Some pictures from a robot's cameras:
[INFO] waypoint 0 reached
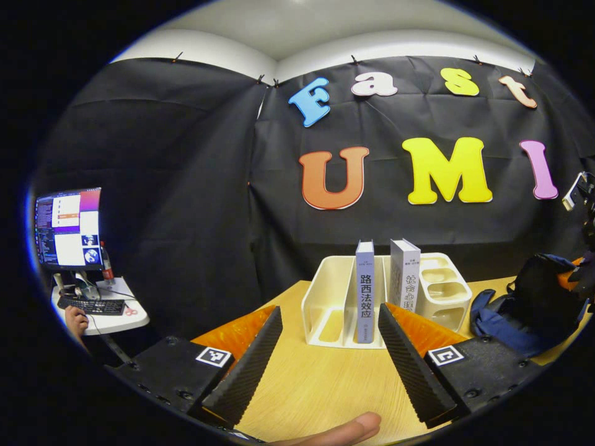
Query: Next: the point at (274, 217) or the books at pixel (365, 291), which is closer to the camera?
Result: the books at pixel (365, 291)
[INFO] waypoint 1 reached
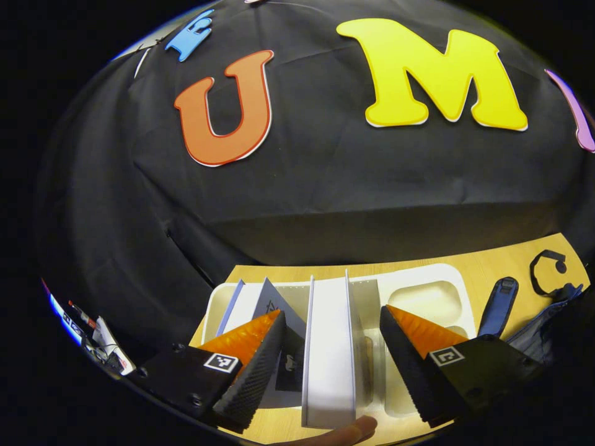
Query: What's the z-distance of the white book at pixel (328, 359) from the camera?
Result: 9.7 cm
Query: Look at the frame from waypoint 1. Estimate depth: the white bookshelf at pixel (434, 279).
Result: 17.0 cm
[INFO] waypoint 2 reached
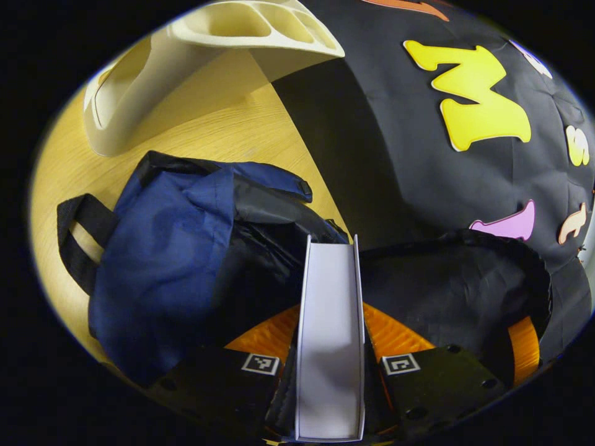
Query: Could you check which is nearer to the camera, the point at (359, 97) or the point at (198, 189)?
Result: the point at (198, 189)
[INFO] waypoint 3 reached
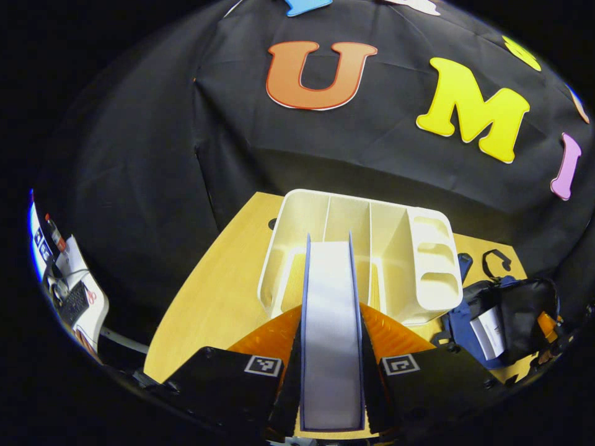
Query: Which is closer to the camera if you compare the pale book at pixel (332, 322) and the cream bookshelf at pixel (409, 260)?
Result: the pale book
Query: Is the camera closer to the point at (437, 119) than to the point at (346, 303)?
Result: nope
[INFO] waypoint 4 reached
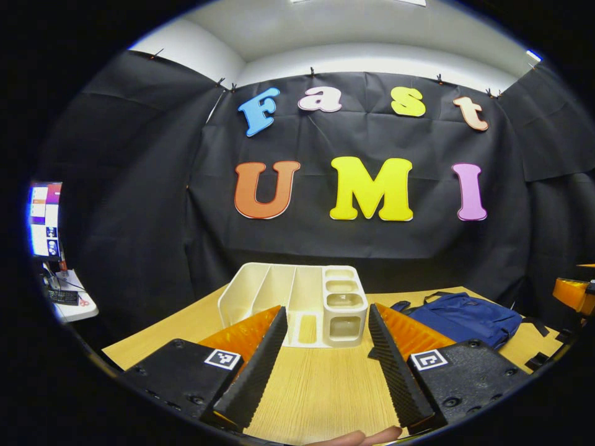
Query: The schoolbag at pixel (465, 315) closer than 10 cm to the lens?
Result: nope
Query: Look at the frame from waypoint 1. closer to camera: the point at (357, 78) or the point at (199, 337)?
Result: the point at (357, 78)
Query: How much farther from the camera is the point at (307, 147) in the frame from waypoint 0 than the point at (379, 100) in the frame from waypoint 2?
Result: 53.2 cm
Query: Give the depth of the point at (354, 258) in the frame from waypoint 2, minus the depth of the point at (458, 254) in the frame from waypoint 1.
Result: -21.1 cm
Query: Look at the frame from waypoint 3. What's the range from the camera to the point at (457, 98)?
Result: 27.8 cm
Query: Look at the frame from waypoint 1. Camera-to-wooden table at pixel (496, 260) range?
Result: 27.8 cm
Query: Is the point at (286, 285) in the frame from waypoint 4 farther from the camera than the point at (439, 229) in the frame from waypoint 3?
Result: yep
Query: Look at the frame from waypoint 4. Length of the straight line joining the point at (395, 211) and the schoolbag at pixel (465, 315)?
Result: 51.9 cm
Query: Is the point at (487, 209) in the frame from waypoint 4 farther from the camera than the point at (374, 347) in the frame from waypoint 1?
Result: yep
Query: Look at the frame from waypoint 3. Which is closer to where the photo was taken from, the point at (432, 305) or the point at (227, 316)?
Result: the point at (432, 305)
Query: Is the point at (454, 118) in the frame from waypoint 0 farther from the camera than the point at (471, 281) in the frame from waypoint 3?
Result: yep
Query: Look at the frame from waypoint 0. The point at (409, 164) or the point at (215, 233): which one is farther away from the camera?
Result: the point at (215, 233)
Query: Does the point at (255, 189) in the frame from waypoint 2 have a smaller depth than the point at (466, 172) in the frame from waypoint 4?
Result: yep
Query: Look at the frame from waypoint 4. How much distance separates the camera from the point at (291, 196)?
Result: 82.0 cm
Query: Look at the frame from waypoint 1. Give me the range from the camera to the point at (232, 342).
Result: 9.3 cm
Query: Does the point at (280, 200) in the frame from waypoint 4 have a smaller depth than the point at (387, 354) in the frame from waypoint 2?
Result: nope
